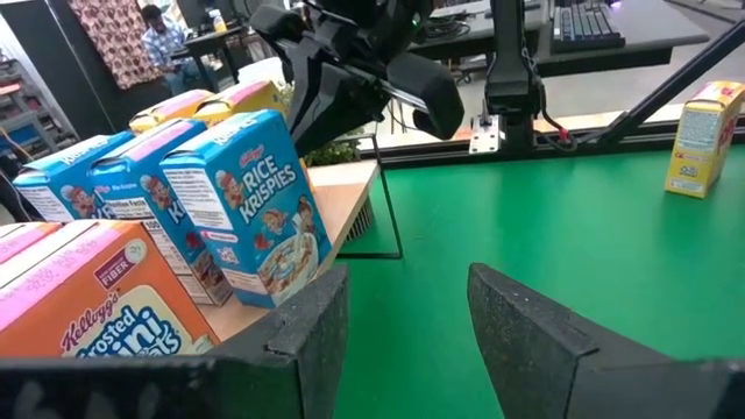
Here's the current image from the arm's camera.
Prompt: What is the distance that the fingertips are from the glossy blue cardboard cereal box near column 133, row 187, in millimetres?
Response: 202 millimetres

